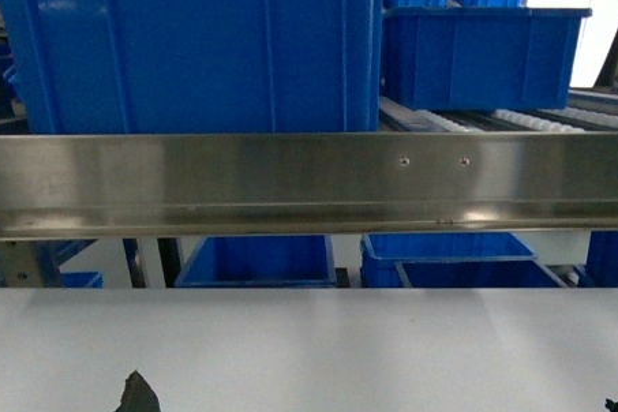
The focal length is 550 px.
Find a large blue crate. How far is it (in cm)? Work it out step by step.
Position in the image: (190, 41)
Endpoints: (8, 40), (379, 40)
Size in pixels = 379 - 8 = 371 px
Real size ~ 32.5 cm
Distance = focal length * real size / size in pixels = 550 * 32.5 / 371 = 48.2 cm
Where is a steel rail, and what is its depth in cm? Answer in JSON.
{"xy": [347, 183], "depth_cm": 52.7}
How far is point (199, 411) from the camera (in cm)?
45.4
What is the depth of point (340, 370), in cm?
50.3
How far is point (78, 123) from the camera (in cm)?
50.5
